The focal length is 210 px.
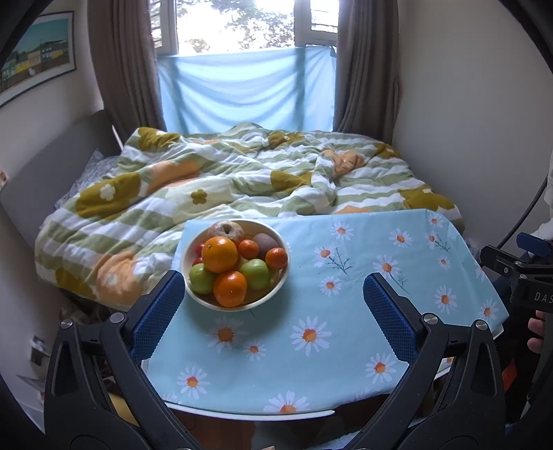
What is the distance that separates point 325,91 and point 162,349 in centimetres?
170.7

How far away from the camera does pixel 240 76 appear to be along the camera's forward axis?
1.293 m

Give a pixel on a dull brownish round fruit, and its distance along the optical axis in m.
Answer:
[265, 242], 0.384 m

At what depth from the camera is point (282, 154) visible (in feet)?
3.679

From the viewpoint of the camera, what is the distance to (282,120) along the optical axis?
153.2 cm

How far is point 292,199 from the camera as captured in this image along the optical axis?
701 millimetres

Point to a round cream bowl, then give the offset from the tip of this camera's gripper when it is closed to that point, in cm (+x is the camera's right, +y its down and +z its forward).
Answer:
[265, 297], offset (-1.5, 9.7, 17.9)

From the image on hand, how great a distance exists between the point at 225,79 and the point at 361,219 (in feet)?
4.546

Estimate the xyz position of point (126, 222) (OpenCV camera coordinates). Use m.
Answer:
(-0.581, 0.042, 0.685)

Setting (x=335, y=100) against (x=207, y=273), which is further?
(x=335, y=100)

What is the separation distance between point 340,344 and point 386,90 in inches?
61.64

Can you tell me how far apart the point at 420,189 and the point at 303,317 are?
2.473 feet

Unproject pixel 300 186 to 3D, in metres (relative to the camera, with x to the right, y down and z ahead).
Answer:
(0.099, -0.100, 0.838)

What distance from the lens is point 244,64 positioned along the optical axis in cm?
123.6

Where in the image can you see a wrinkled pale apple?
(226,231)

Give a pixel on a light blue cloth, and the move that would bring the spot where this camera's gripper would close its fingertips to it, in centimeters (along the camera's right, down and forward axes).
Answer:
(362, 249), offset (18.4, 4.4, 28.7)

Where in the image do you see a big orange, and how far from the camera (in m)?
[219,255], 0.306 m

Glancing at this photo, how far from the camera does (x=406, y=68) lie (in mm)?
948

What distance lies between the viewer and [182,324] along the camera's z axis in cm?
30.1

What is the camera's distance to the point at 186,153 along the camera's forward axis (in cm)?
89.9

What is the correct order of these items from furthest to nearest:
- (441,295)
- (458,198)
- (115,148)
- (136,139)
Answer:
(115,148)
(136,139)
(458,198)
(441,295)

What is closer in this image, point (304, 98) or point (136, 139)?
point (136, 139)
